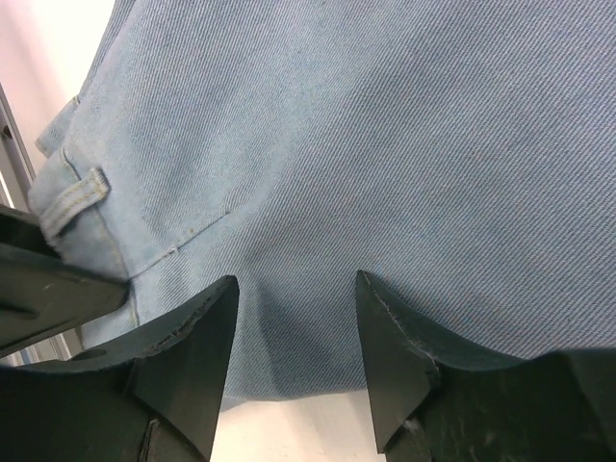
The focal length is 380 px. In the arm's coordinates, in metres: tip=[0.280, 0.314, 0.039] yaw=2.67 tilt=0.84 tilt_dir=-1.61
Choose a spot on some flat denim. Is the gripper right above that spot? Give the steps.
Flat denim: at (366, 125)
Where the gripper would land: (296, 282)
Offset right in the image ≈ 0.028 m
Offset up in the image ≈ 0.057 m
Image right, in the arm's axes = (cos(yaw), sin(yaw)) = (cos(2.67), sin(2.67)) = (-0.891, 0.454)
Image up, in the arm's axes = (-sin(yaw), cos(yaw)) = (-0.454, -0.891)
Move = offset right × image right + offset up × image up = 0.028 × (-0.891, 0.454) + 0.057 × (-0.454, -0.891) = (-0.051, -0.038) m
Goal = tip + move = (0.280, 0.314) + (-0.051, -0.038) = (0.229, 0.276) m
Distance to move = √((-0.051)² + (-0.038)²) = 0.064 m
Lined up (within 0.02 m)? 0.064 ≥ 0.02, so no
